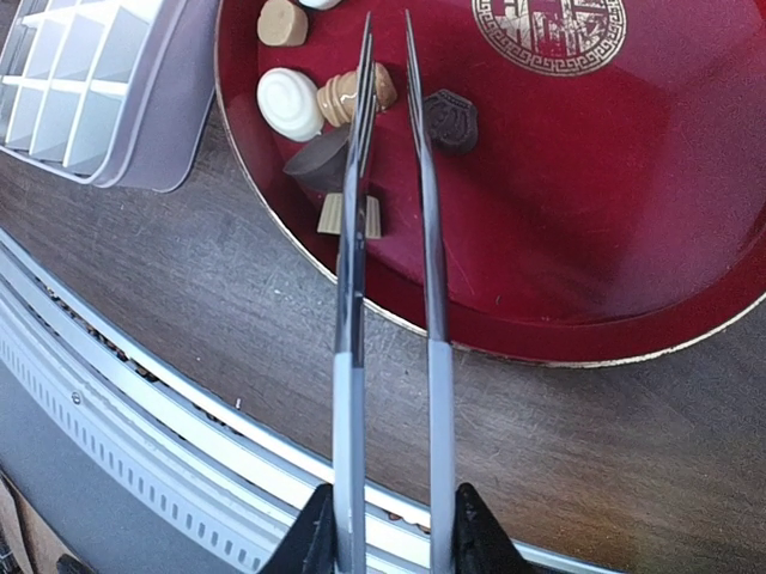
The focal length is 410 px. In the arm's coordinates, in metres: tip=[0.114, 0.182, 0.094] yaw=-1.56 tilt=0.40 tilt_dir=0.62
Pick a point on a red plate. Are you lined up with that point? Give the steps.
Red plate: pixel (602, 208)
Where the gripper would land: (395, 501)
Offset right in the image ≈ 0.070 m
Offset up in the image ≈ 0.078 m
Image right, in the arm's axes = (cos(yaw), sin(yaw)) = (cos(-1.56), sin(-1.56)) = (0.011, -1.000)
Image up, in the arm's axes = (-sin(yaw), cos(yaw)) = (1.000, 0.011)
Move = offset right × image right + offset up × image up = 0.070 × (0.011, -1.000) + 0.078 × (1.000, 0.011) = (0.079, -0.069) m
New position = tip + move = (0.114, 0.182) + (0.079, -0.069) = (0.193, 0.113) m
Distance to move = √(0.079² + (-0.069)²) = 0.105 m
Lined up (within 0.02 m)? 0.105 ≥ 0.02, so no
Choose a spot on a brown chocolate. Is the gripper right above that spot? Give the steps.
Brown chocolate: pixel (450, 114)
Where the gripper would land: (395, 501)
Offset right in the image ≈ 0.008 m
Offset up in the image ≈ 0.114 m
Image right, in the arm's axes = (cos(yaw), sin(yaw)) = (cos(-1.56), sin(-1.56)) = (0.011, -1.000)
Image up, in the arm's axes = (-sin(yaw), cos(yaw)) = (1.000, 0.011)
Move = offset right × image right + offset up × image up = 0.008 × (0.011, -1.000) + 0.114 × (1.000, 0.011) = (0.114, -0.007) m
New position = tip + move = (0.114, 0.182) + (0.114, -0.007) = (0.228, 0.175) m
Distance to move = √(0.114² + (-0.007)²) = 0.114 m
Lined up (within 0.02 m)? 0.114 ≥ 0.02, so no
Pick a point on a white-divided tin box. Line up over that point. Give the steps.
White-divided tin box: pixel (108, 83)
Where the gripper would land: (395, 501)
Offset right in the image ≈ -0.141 m
Offset up in the image ≈ 0.147 m
Image right, in the arm's axes = (cos(yaw), sin(yaw)) = (cos(-1.56), sin(-1.56)) = (0.011, -1.000)
Image up, in the arm's axes = (-sin(yaw), cos(yaw)) = (1.000, 0.011)
Move = offset right × image right + offset up × image up = -0.141 × (0.011, -1.000) + 0.147 × (1.000, 0.011) = (0.145, 0.143) m
New position = tip + move = (0.114, 0.182) + (0.145, 0.143) = (0.259, 0.325) m
Distance to move = √(0.145² + 0.143²) = 0.204 m
Lined up already (within 0.02 m)? 0.204 ≥ 0.02, so no
